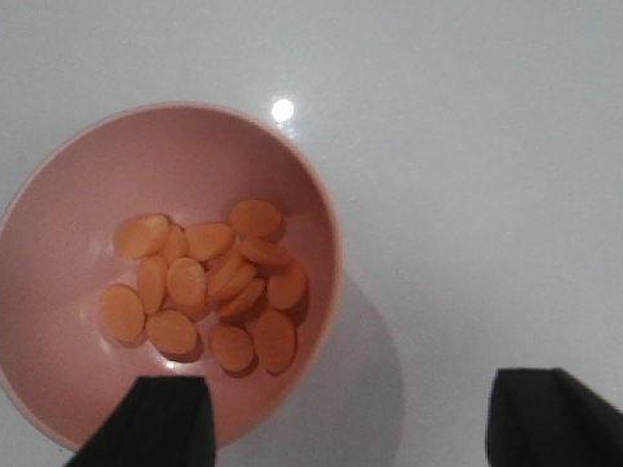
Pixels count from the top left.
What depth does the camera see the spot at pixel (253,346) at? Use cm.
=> 26.4
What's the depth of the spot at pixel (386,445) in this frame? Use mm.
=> 250
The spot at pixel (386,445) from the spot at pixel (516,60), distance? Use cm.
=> 18.6
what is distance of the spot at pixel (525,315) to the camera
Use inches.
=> 10.2
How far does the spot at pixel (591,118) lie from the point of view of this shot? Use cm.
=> 28.2
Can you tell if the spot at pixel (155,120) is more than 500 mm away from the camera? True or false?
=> False
